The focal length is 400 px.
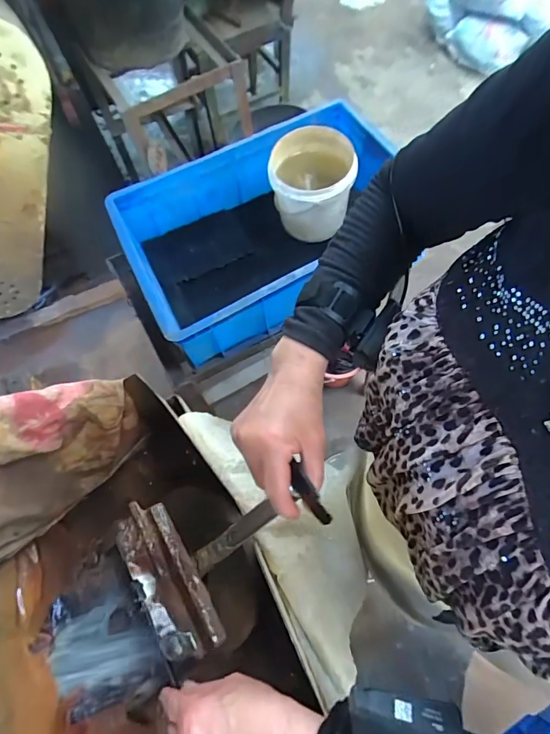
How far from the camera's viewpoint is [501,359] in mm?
235

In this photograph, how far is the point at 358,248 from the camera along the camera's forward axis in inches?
14.49

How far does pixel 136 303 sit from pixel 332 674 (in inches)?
26.72

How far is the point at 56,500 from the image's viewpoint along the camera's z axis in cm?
49.5

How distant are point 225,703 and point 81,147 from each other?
1362 mm

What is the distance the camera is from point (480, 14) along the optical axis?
2047 mm

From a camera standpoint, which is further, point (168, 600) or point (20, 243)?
point (20, 243)

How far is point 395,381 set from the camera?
28.5 cm

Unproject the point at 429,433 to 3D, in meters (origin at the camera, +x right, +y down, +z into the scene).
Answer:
(0.099, 0.043, 0.257)

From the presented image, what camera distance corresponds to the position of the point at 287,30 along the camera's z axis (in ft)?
5.667

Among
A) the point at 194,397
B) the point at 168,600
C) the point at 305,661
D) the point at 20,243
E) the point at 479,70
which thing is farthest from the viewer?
the point at 479,70

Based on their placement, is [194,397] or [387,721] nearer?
[387,721]

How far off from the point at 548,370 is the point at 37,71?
1134 mm

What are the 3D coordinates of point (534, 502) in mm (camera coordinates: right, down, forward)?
(137, 72, 211)

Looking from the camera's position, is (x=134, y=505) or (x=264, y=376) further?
(x=264, y=376)

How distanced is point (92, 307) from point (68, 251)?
21.4 cm

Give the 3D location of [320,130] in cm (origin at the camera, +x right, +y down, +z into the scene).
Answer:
(8.6, -44.8, 75.5)

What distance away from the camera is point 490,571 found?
0.723 feet

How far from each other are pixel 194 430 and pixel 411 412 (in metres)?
0.371

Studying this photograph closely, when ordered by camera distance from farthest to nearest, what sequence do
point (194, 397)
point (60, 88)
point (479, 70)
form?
1. point (479, 70)
2. point (60, 88)
3. point (194, 397)

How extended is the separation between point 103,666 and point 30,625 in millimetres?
90

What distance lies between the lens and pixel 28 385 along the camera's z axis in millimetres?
715

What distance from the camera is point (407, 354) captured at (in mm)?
274
